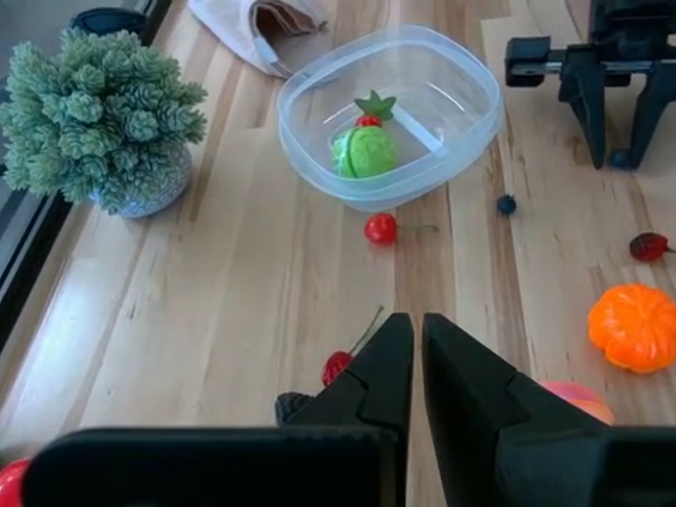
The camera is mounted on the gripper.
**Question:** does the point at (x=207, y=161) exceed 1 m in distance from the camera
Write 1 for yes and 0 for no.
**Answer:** 0

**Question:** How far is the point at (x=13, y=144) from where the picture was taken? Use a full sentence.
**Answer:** The point at (x=13, y=144) is at a depth of 35.9 cm.

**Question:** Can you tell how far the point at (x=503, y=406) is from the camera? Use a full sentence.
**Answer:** The distance from the camera to the point at (x=503, y=406) is 6.2 cm.

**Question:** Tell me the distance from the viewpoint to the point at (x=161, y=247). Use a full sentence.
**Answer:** The point at (x=161, y=247) is at a depth of 41.4 cm.

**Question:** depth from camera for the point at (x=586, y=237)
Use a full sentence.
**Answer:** The distance from the camera to the point at (x=586, y=237) is 31.3 cm.

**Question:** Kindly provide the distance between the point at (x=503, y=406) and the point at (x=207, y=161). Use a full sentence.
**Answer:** Taking depth into account, the point at (x=503, y=406) and the point at (x=207, y=161) are 44.0 cm apart.

